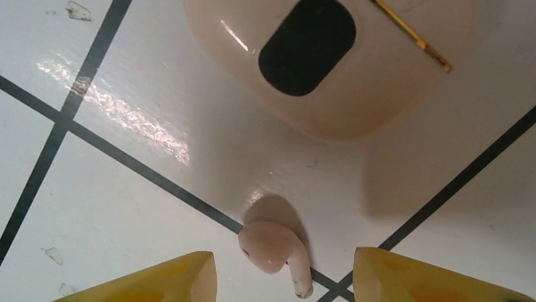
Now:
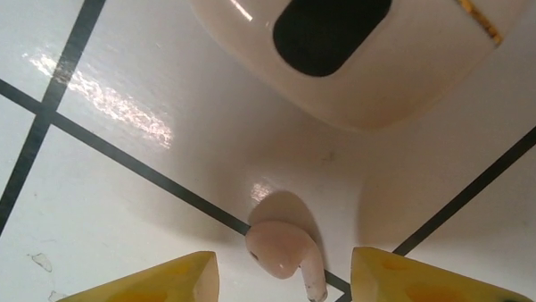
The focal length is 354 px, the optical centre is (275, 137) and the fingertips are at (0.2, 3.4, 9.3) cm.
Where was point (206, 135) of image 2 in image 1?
[204, 143]
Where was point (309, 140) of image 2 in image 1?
[295, 149]
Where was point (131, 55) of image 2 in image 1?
[140, 72]
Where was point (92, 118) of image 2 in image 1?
[104, 126]
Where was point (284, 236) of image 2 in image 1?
[273, 235]
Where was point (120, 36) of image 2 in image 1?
[131, 55]
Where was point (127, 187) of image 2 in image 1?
[133, 188]
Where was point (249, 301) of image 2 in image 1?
[241, 295]
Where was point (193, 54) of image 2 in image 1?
[193, 71]
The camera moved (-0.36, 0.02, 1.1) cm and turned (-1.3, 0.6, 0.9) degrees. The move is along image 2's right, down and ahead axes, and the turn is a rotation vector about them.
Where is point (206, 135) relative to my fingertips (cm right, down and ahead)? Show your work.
Match in image 1: (204, 143)
Lens distortion: small
Corrected for the turn = (204, 143) rotated by (1.3, -0.6, -0.9) degrees = (200, 136)
Shift in x = 200 - 206 = -6 px, too small to triangulate
Depth by eye ≈ 8.8 cm
Right of the camera = (x - centre x) · depth / focal length = (206 - 275) · 8.8 / 354 = -1.7 cm
Down from the camera = (y - centre y) · depth / focal length = (135 - 137) · 8.8 / 354 = 0.0 cm
From the fingertips = (right, down, depth) - fingertips = (-1.7, 0.0, 8.8) - (0.2, 3.4, 9.3) = (-1.9, -3.4, -0.5) cm
Between the fingers? no
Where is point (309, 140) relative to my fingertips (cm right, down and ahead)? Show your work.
Match in image 1: (295, 149)
Lens distortion: small
Corrected for the turn = (295, 149) rotated by (1.3, -0.6, -0.9) degrees = (291, 141)
Shift in x = 291 - 309 = -18 px
Pixels from centre = 291 - 275 = 16 px
Depth = (focal length · move right - pixels from centre · move ahead) / shift = (354 · (-0.36) - 16 · 1.1) / (-18) = (-127.44 - 17.6) / (-18) = -145.04 / (-18) = 8.1 cm
Right of the camera = (x - centre x) · depth / focal length = (309 - 275) · 8.1 / 354 = 0.8 cm
Down from the camera = (y - centre y) · depth / focal length = (140 - 137) · 8.1 / 354 = 0.1 cm
From the fingertips = (right, down, depth) - fingertips = (0.8, 0.1, 8.1) - (0.2, 3.4, 9.3) = (0.6, -3.3, -1.2) cm
Between the fingers? no
